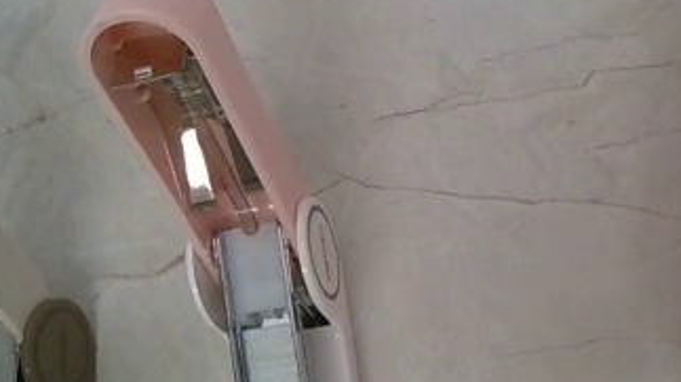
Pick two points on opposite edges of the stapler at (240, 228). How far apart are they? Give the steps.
Real size ≈ 2.9 cm
Opposite edges: (188, 250), (317, 198)
Apparent size = √((317 - 188)² + (250 - 198)²) = 139 px
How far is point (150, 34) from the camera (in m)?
0.137
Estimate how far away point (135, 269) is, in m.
0.204
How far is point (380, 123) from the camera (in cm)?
19.6
